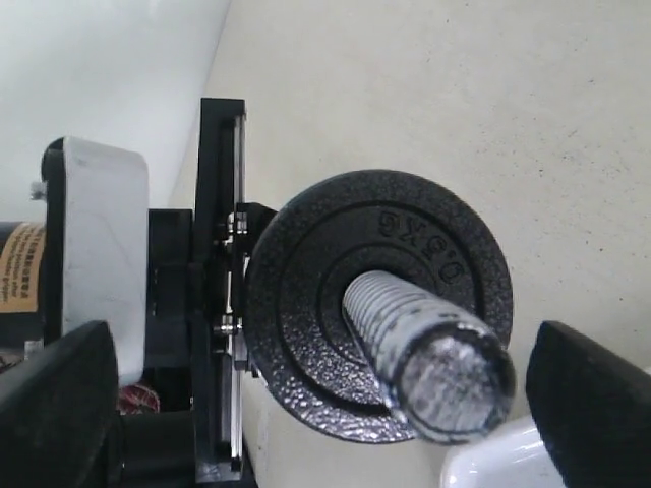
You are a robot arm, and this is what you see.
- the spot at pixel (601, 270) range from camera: 24.4 centimetres
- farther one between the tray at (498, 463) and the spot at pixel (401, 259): the tray at (498, 463)
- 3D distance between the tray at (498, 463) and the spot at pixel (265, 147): 41.3 centimetres
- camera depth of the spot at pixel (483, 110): 31.9 centimetres
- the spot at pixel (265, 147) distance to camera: 58.6 centimetres
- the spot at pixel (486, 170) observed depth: 31.0 centimetres
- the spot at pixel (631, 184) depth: 23.8 centimetres
